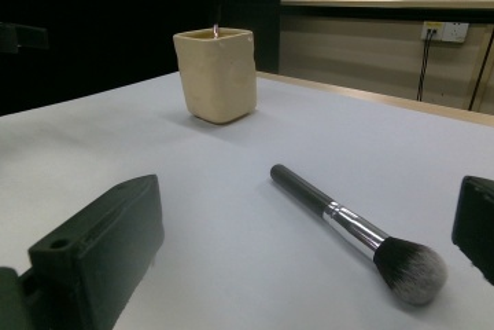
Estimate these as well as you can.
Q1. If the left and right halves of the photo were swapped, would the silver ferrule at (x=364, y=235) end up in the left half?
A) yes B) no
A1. A) yes

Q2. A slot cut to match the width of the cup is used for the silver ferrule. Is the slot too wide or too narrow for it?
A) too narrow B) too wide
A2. B) too wide

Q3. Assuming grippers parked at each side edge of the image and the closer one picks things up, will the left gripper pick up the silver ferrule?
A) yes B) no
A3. B) no

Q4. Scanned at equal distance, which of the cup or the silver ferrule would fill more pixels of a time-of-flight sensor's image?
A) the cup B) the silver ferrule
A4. A) the cup

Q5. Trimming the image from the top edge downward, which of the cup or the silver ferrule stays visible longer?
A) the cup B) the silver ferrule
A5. B) the silver ferrule

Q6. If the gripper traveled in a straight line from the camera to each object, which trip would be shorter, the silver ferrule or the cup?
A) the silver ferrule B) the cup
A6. A) the silver ferrule

